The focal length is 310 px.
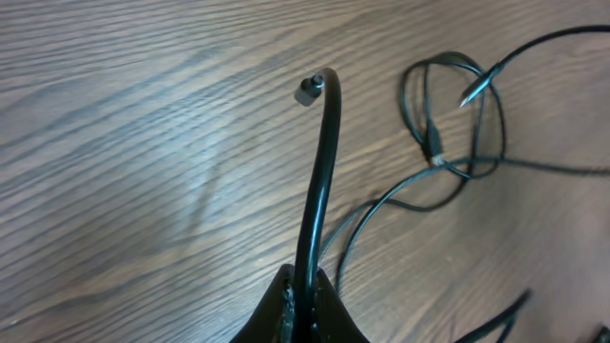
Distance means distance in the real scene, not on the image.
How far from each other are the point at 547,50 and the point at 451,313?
0.385 m

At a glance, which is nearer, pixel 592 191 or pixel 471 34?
pixel 471 34

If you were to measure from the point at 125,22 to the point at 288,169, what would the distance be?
154 mm

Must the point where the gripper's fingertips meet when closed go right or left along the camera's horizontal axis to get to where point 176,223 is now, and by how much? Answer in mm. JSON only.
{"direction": "left", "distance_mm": 88}

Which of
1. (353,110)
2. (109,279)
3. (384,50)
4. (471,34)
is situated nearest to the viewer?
(109,279)

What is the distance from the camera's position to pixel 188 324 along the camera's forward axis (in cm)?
21.1

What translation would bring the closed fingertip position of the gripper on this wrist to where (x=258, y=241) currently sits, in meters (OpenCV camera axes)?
(-0.035, 0.019, 0.142)

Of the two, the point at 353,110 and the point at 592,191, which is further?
the point at 592,191

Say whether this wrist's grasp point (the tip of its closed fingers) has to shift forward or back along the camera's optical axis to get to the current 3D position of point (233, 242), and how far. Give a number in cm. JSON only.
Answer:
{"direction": "forward", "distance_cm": 13.3}

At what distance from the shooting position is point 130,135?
0.206m

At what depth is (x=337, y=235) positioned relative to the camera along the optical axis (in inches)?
10.46

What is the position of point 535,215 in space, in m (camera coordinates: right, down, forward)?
(0.289, 0.055, 0.387)

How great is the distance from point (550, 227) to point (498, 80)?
202 millimetres

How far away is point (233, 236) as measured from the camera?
0.229 meters

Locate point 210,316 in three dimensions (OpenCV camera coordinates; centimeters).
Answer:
(-6.8, 10.2, 21.8)

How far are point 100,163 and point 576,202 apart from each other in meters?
0.563

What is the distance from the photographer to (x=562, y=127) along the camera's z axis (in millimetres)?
430

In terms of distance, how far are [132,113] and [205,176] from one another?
0.209ft

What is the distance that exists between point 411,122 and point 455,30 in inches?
5.32

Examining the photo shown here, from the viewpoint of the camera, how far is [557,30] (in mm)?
444

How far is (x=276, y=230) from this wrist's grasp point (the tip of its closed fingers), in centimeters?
15.0

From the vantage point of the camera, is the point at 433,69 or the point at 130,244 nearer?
the point at 130,244

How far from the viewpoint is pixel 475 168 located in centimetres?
34.6

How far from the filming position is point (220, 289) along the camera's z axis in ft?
0.729

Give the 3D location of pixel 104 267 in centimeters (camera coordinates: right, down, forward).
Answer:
(-12.7, 6.0, 19.4)

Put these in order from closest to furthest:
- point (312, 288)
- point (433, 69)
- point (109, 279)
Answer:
1. point (312, 288)
2. point (109, 279)
3. point (433, 69)

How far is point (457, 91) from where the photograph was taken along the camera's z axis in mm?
344
